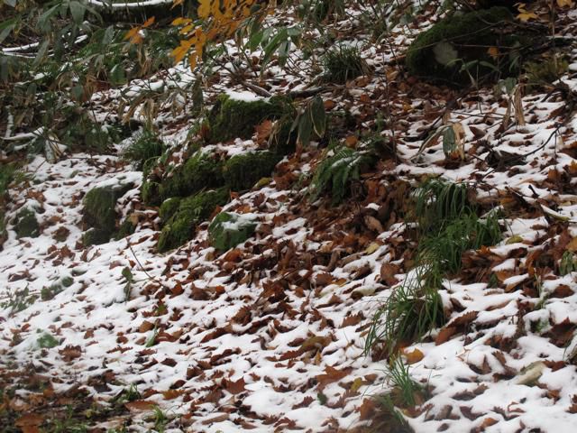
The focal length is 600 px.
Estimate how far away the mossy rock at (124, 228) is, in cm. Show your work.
Opposite edges: (116, 238), (134, 221)
True span ≈ 27.9 cm
Span in pixels = √((134 − 116)² + (238 − 221)²) = 25 px
Distance from the camera = focal length × true span ÷ span in pixels = 600 × 27.9 ÷ 25 = 669.6 cm
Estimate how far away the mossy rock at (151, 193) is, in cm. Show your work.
Opposite edges: (149, 180), (149, 205)
True span ≈ 27.8 cm
Span in pixels = 205 − 180 = 25 px
Distance from the camera = focal length × true span ÷ span in pixels = 600 × 27.8 ÷ 25 = 667.2 cm
